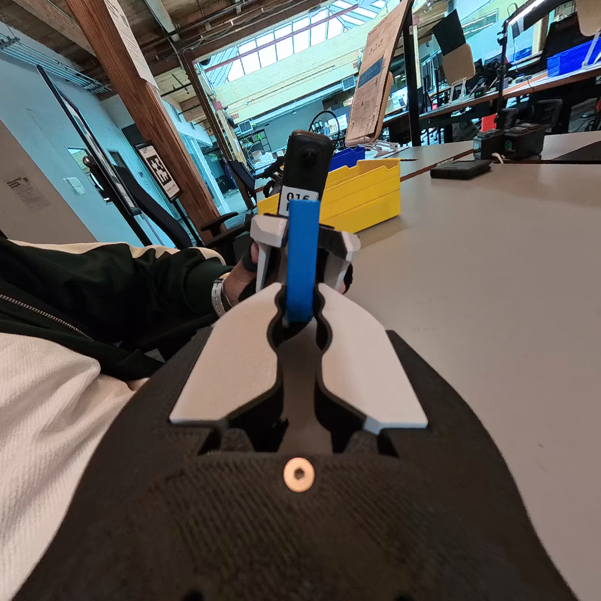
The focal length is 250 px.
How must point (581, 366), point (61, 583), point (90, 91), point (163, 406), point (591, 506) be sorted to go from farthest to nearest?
point (90, 91) → point (581, 366) → point (591, 506) → point (163, 406) → point (61, 583)

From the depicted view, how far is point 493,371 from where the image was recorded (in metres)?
0.19

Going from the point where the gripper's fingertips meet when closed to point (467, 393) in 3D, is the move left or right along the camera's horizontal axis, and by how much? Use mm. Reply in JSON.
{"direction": "right", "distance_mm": 123}

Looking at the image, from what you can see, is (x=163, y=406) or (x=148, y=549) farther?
(x=163, y=406)

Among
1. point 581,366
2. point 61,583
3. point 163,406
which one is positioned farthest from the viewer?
point 581,366

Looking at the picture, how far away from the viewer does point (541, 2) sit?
4.555 feet

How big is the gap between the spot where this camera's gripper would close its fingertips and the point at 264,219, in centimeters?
5.5

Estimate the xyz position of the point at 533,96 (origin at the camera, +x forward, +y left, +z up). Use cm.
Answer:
(163.5, -150.9, 132.2)

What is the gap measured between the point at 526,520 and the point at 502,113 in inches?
33.92

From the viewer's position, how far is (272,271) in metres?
0.18

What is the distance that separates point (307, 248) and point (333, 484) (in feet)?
0.31

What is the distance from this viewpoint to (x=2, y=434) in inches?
6.92

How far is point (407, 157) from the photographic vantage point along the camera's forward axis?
959mm

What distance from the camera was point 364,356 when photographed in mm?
84

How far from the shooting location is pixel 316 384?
7.9 centimetres

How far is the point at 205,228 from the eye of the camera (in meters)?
1.45

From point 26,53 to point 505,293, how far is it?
18.188ft

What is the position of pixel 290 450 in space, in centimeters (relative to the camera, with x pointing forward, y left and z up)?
(19.5, 0.8, -11.6)

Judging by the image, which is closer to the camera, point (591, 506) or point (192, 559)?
point (192, 559)

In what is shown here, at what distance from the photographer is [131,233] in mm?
4098

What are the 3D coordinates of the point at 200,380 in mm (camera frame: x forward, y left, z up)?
(74, 30, -24)

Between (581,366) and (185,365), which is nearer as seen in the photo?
(185,365)

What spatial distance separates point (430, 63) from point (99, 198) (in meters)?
4.77

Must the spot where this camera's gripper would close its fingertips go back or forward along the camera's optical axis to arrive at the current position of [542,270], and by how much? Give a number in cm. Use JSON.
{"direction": "forward", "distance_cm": 11.4}

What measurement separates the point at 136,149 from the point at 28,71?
13.166ft

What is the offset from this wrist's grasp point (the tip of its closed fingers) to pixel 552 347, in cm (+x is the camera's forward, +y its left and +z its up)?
(4.6, -19.2, -4.3)

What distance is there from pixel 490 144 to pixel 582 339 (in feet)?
2.02
